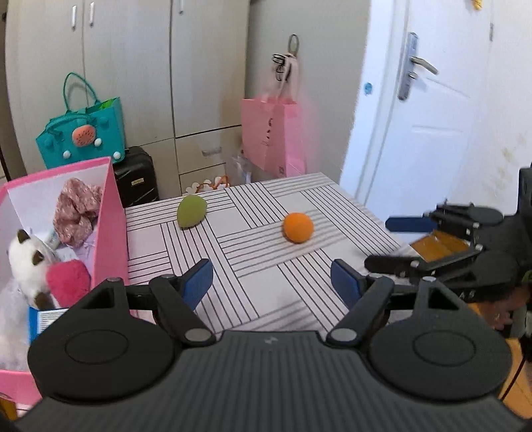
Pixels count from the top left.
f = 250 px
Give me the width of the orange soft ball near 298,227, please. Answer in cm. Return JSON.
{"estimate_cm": 4.6}

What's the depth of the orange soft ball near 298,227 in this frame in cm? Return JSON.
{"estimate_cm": 34.0}

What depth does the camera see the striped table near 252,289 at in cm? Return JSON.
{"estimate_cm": 28.1}

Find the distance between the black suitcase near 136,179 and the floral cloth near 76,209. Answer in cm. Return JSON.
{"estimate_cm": 61.1}

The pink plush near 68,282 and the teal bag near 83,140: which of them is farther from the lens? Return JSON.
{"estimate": "teal bag"}

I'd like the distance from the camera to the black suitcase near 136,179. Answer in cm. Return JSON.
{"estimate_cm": 79.1}

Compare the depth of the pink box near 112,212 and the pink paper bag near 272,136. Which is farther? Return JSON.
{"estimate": "pink paper bag"}

